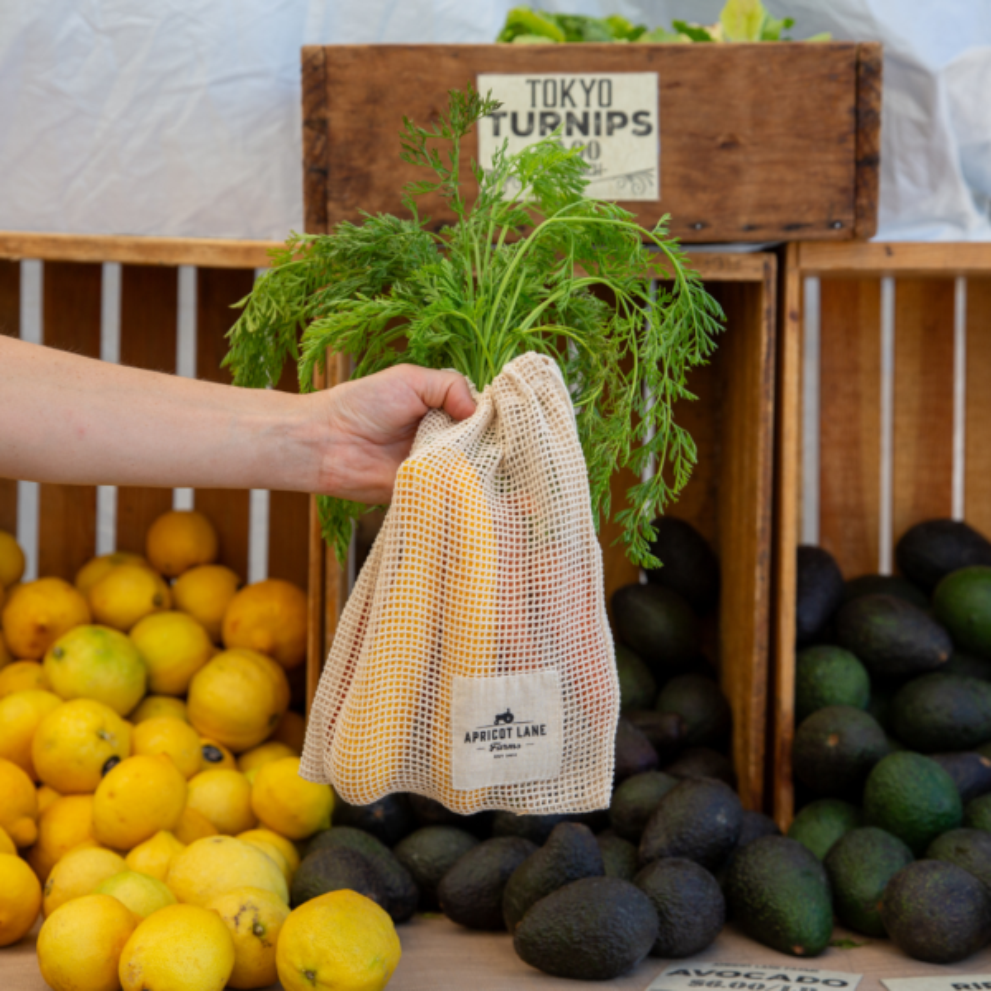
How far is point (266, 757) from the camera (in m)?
1.438
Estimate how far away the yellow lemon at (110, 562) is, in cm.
161.9
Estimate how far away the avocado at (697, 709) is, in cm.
147.8
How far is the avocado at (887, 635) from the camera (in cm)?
143.7
